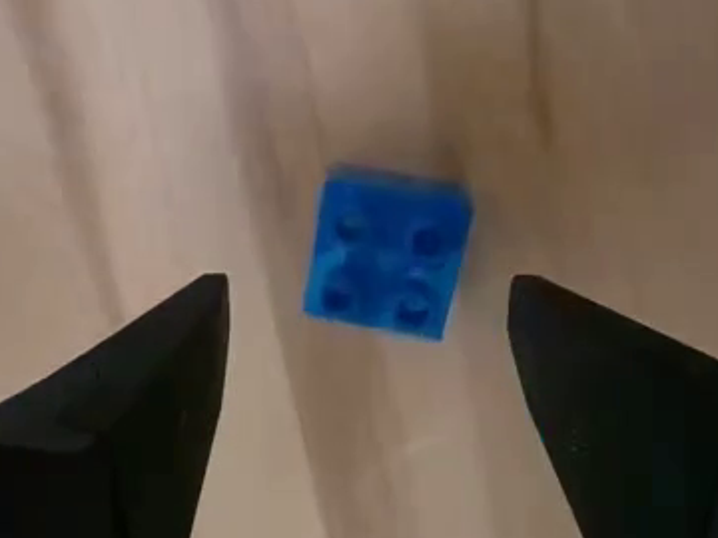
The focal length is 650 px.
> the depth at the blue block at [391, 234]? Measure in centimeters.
14.3 centimeters
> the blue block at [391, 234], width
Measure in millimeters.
33 millimeters
